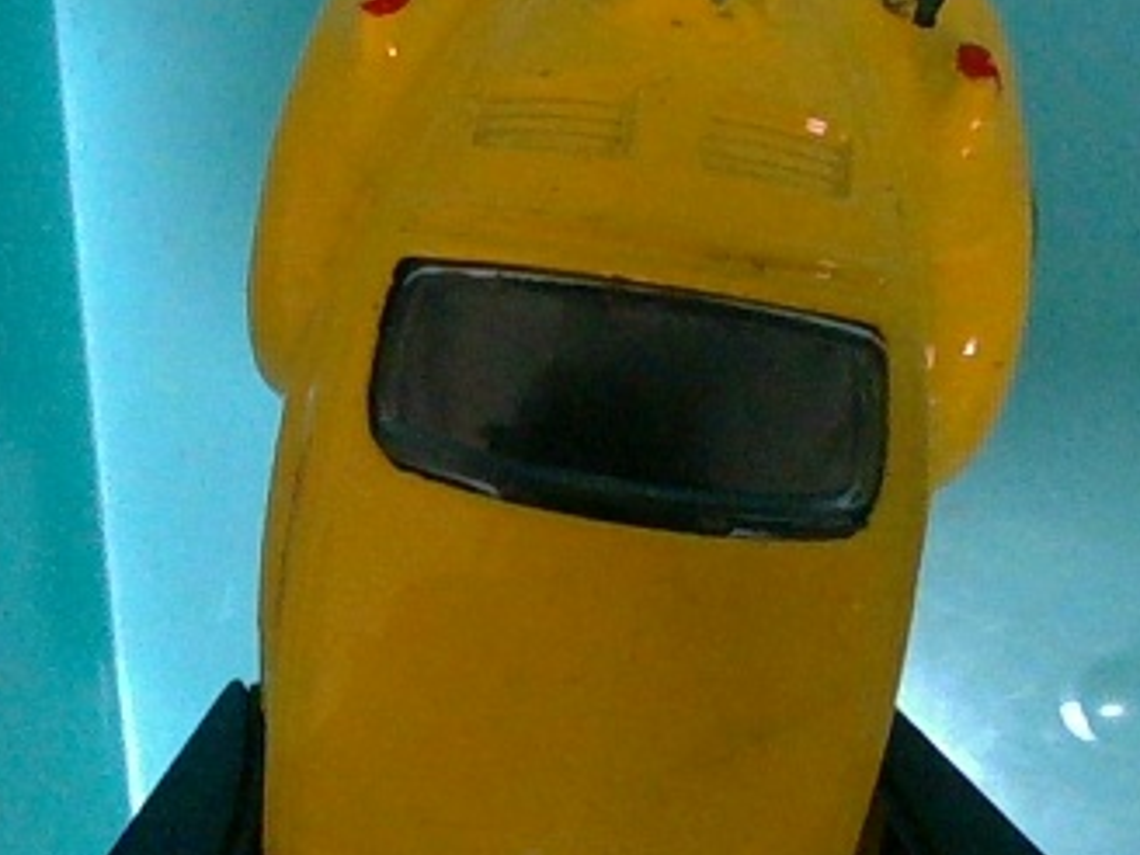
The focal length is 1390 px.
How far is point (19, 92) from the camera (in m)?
0.135
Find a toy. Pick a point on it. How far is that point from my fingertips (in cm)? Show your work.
Where the fingertips would meet: pixel (513, 694), depth ≈ 10.2 cm
Toy: pixel (644, 245), depth ≈ 7.3 cm
Ahead = object depth − fingertip depth = 7.3 − 10.2 = -2.9 cm
Right of the fingertips ≈ 0.4 cm
Down from the fingertips ≈ -3.0 cm
Distance = √(ahead² + right² + down²) = √((-2.9)² + 0.4² + (-3.0)²) = 4.2 cm
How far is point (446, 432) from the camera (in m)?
0.074
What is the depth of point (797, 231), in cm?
7.3
